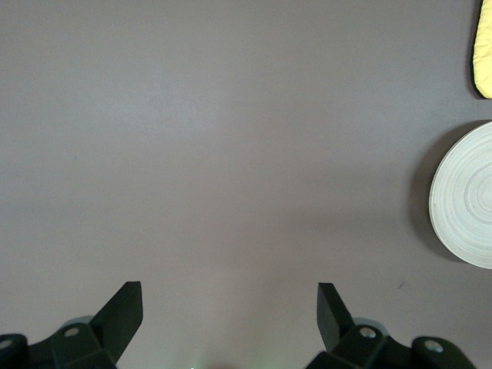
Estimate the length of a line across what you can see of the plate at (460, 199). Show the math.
True size ≈ 23.7 cm
Opposite edges: (460, 140), (460, 257)
Apparent size = 257 - 140 = 117 px
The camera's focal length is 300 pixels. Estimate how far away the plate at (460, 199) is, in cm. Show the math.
Distance = focal length · true size / apparent size = 300 · 23.7 / 117 = 60.8 cm
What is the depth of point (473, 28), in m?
0.56
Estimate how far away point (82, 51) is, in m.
0.59
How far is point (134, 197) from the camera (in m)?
0.64
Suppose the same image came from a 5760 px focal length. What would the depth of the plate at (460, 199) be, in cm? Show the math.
Distance = focal length · true size / apparent size = 5760 · 23.7 / 117 = 1166.8 cm
